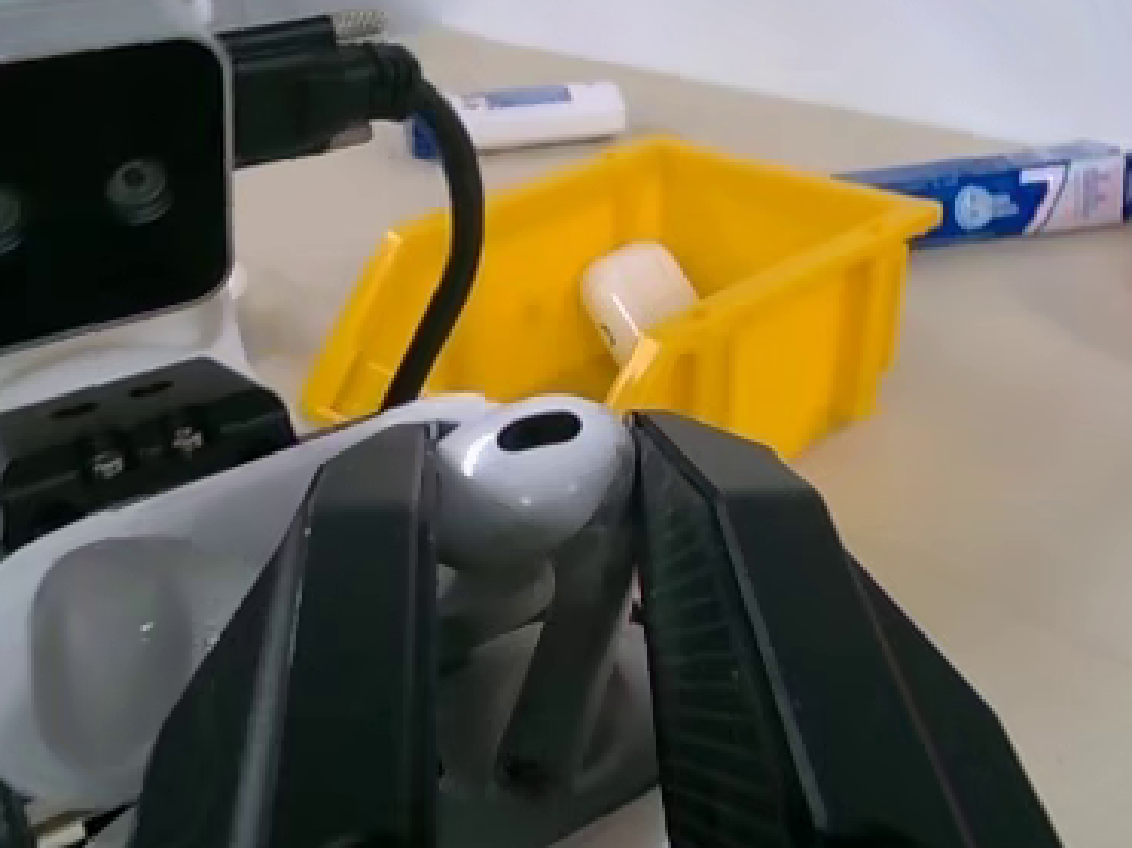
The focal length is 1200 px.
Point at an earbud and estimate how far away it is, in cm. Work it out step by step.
Pixel: (529, 471)
Edge pixels: (533, 398), (533, 559)
Span in pixels = 559 - 398 = 161 px
True span ≈ 1.3 cm
Depth = focal length × true span / span in pixels = 1200 × 1.3 / 161 = 9.7 cm
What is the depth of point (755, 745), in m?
0.06
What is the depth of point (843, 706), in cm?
6.2
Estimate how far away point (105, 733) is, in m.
0.10
